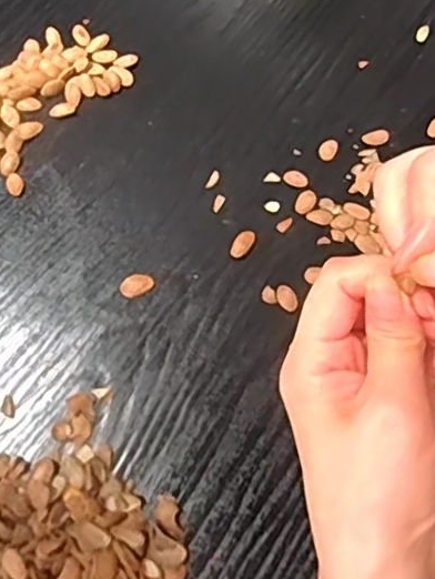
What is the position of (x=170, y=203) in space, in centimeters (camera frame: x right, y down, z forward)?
(-2.5, -4.7, 34.1)

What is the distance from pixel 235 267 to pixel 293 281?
30 mm

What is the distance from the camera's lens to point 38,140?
0.348m

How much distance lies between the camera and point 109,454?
1.017ft

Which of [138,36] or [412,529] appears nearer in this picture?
[412,529]

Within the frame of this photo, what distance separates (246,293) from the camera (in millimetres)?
328

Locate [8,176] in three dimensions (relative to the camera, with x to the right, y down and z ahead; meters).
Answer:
(-0.110, -0.061, 0.341)

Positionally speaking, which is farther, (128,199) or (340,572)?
(128,199)

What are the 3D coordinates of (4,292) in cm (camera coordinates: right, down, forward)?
(-10.5, -0.1, 33.1)

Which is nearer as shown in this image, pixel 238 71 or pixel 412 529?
pixel 412 529

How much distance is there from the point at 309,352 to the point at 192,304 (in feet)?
0.294

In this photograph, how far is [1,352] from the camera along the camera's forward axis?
1.061 feet

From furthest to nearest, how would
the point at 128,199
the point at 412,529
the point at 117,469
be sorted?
1. the point at 128,199
2. the point at 117,469
3. the point at 412,529

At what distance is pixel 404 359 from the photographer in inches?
9.56

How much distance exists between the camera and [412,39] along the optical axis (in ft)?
1.196

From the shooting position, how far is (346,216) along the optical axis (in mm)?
334

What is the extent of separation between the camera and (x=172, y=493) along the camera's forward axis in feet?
1.003

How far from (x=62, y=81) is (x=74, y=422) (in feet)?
0.594

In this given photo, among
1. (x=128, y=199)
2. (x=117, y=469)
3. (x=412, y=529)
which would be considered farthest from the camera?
(x=128, y=199)

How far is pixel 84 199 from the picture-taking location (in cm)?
34.2

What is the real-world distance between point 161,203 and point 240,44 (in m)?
0.111

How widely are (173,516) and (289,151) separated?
0.606ft

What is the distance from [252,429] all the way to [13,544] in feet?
0.354
